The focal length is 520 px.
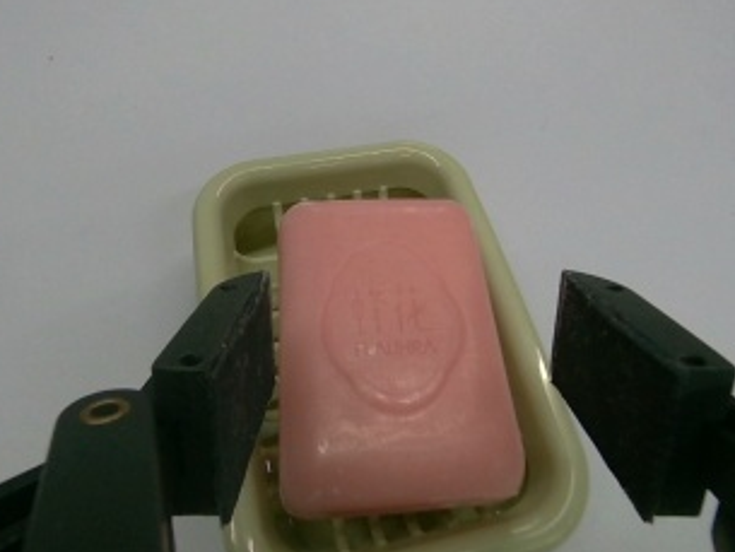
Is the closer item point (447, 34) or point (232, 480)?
point (232, 480)

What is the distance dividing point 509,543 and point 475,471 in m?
0.019

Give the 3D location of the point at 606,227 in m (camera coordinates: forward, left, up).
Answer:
(0.197, -0.089, 0.018)

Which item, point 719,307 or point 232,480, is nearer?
point 232,480

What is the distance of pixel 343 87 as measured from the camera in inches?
8.84

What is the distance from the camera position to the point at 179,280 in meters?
0.173

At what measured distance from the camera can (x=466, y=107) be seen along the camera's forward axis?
0.224 m

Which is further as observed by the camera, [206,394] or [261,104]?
[261,104]

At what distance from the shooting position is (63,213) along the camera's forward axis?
183mm

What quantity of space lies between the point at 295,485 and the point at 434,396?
3.5 cm

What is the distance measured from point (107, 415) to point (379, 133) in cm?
16.9

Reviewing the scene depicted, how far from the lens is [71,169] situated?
193mm

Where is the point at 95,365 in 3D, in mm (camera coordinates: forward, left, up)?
(157, 83, -27)

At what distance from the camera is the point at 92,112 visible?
0.208 m

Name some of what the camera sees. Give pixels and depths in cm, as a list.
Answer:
- pale green soap dish (521,341): 13.7 cm

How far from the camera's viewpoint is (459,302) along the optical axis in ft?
0.410

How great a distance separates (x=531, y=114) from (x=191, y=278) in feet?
0.508

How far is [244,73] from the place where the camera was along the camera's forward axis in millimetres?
226
